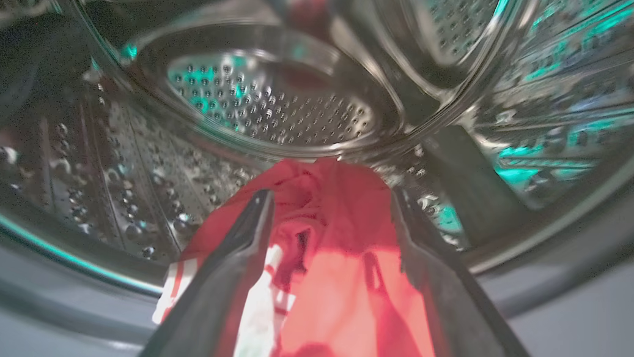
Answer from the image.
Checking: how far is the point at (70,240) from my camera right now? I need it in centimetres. About 15.8 cm.
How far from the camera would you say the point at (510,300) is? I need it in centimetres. About 14.3 cm.
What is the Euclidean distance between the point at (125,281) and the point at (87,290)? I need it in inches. About 0.7 in.
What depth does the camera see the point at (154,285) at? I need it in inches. About 6.9 in.
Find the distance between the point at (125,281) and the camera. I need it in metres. About 0.168 m.
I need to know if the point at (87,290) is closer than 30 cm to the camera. Yes.
